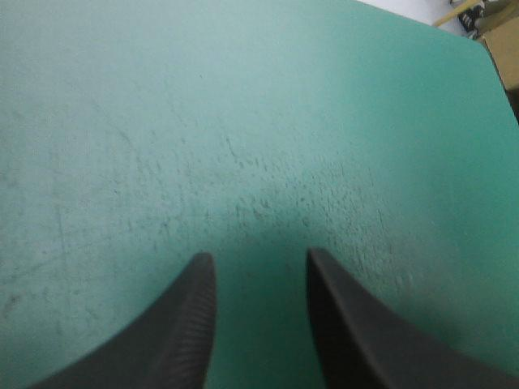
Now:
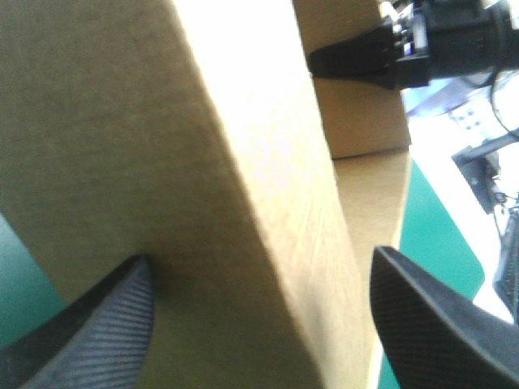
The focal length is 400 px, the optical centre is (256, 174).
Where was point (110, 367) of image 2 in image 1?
on the gripper
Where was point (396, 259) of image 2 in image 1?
on the gripper
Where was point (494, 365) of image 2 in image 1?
on the gripper
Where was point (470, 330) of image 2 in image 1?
on the gripper
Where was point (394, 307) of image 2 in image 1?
on the gripper
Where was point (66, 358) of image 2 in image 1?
on the gripper
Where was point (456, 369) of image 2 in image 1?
on the gripper
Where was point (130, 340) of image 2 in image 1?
on the gripper
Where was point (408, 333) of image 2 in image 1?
on the gripper
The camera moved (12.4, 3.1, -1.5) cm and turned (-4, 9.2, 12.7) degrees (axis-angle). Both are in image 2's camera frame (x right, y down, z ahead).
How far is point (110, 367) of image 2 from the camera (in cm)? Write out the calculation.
In image 1: it moves with the camera, so can't triangulate
Depth ≈ 8.9 cm
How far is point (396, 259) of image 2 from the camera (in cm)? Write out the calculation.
In image 1: it moves with the camera, so can't triangulate
Depth ≈ 10.5 cm
